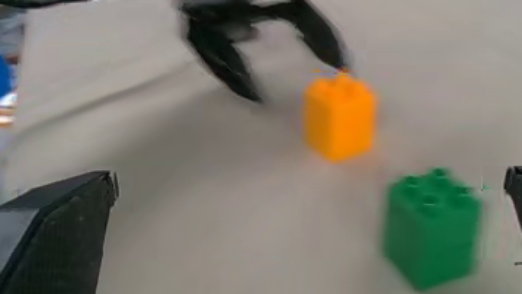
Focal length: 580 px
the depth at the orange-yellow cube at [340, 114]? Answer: about 324 millimetres
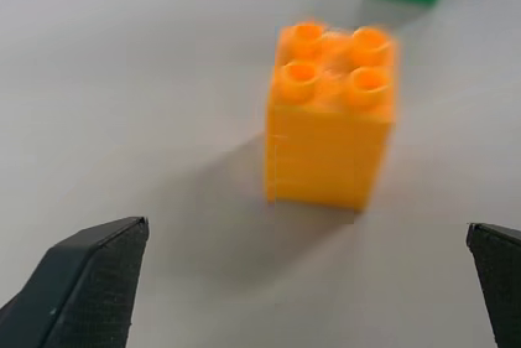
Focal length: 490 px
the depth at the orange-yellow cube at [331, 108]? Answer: about 117 millimetres
